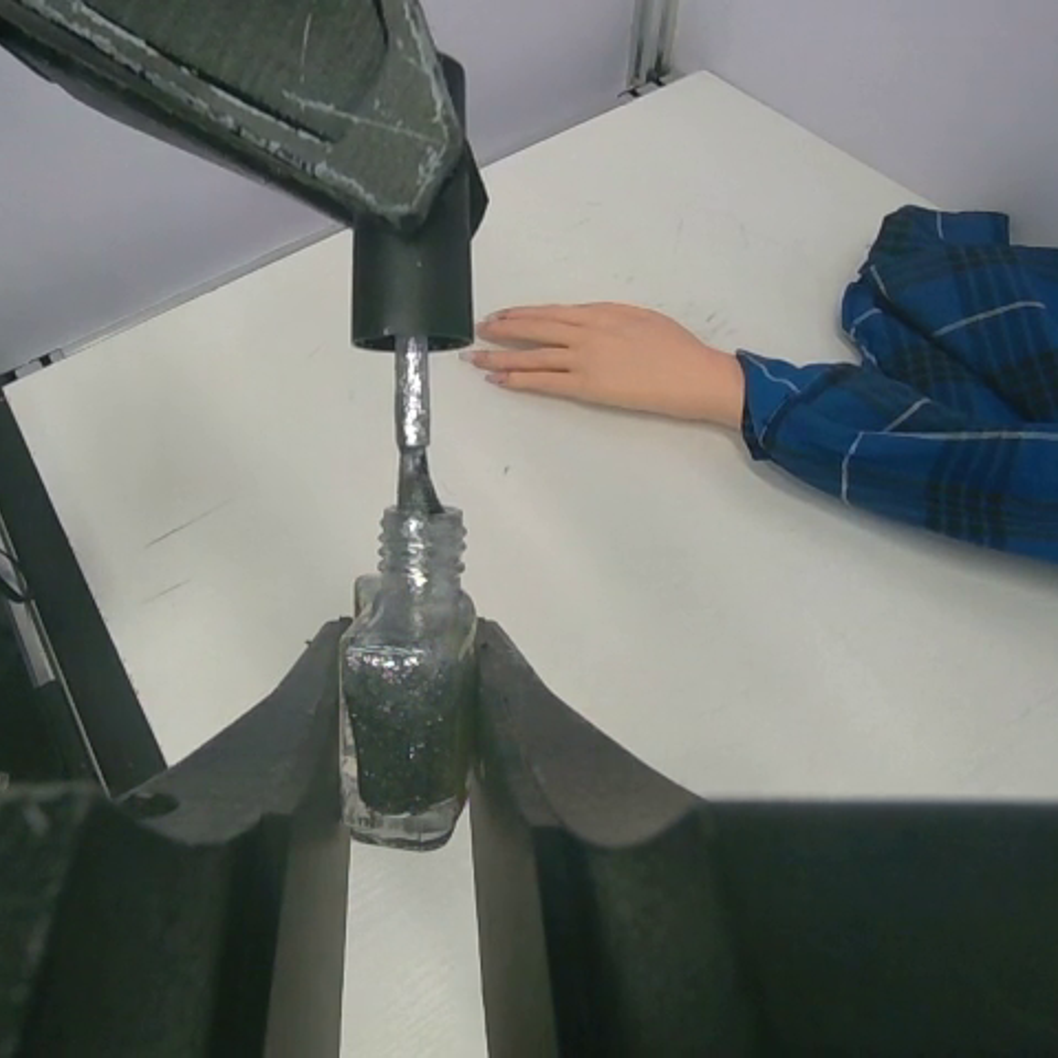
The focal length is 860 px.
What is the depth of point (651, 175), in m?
0.731
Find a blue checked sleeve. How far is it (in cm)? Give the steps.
Location: (1032, 490)
Opposite edges: (916, 525), (944, 405)
Apparent size = sqrt((944 - 916)^2 + (525 - 405)^2) = 123 px
Real size: about 7.0 cm
Distance = focal length * real size / apparent size = 860 * 7.0 / 123 = 48.9 cm
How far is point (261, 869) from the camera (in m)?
0.065
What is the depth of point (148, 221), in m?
0.714
